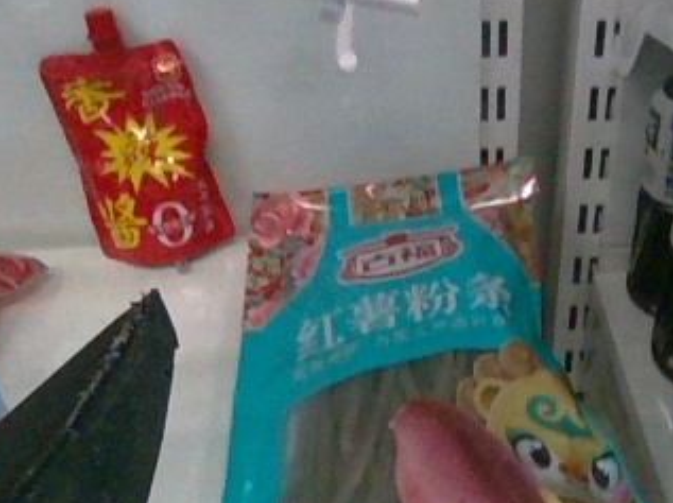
(1) How much does the red pouch @ x=136, y=155 measure along its longest side?
Solution: 180 mm.
(2) The red pouch @ x=136, y=155 less wide than 40 mm?
Solution: Nope.
(3) Estimate how far from the lens the red pouch @ x=136, y=155 is.
Solution: 563 mm.
(4) What's the distance between the red pouch @ x=136, y=155 and the teal noodle packet @ x=423, y=444?
Solution: 288 mm.
